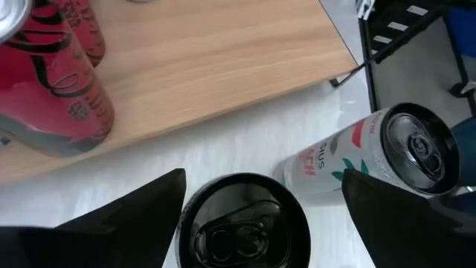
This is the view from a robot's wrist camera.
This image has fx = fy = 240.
To nest the can located at 56,111 onto the canned beverage located at 397,145, which horizontal direction must the can located at 56,111 move as the camera sees it: left or right?
=> Right.
From the camera's view, is the claim 'the can located at 56,111 is not left of the canned beverage located at 397,145' mistaken?
=> Yes.
